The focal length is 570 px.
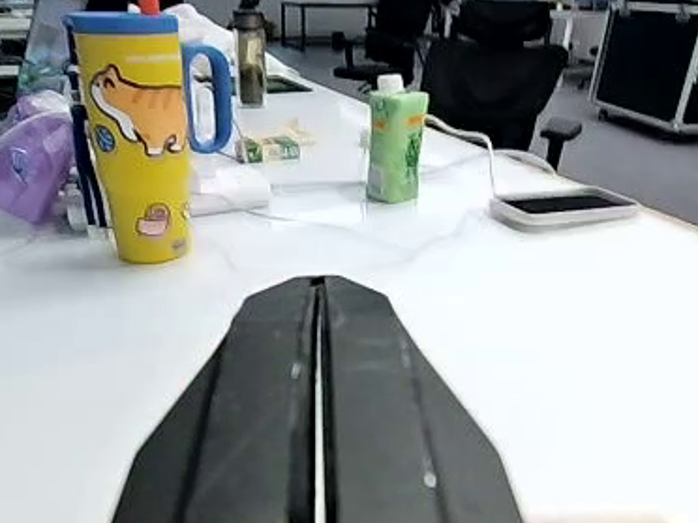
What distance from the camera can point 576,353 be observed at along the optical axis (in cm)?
41.5

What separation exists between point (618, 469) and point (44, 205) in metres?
0.548

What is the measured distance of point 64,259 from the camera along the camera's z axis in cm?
51.7

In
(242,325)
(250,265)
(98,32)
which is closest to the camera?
(242,325)

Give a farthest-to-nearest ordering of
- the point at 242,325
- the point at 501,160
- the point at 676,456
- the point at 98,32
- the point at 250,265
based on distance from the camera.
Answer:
the point at 501,160
the point at 250,265
the point at 98,32
the point at 676,456
the point at 242,325

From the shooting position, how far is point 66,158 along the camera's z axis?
0.546 meters

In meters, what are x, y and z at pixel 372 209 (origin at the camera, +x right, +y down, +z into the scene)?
(0.027, -0.062, 0.671)

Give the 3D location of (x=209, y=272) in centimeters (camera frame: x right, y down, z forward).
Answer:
(-12.7, 1.0, 50.6)

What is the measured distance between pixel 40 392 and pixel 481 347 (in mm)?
296

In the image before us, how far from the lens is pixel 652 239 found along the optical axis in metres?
0.606

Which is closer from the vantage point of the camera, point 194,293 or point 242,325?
point 242,325

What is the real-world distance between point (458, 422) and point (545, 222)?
23.39 inches

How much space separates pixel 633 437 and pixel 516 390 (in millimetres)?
67

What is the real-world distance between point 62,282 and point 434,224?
381 mm

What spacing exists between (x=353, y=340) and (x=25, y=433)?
1.015 feet

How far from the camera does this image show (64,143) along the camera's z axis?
53.9cm

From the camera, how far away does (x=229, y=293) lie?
47.4 cm

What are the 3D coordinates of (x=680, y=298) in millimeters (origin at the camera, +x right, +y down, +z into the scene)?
(273, 31, 493)

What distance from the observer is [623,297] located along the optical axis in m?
0.493

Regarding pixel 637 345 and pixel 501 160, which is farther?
pixel 501 160

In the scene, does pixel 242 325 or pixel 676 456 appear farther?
pixel 676 456

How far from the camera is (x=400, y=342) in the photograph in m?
0.074

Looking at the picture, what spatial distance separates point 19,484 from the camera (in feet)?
0.907
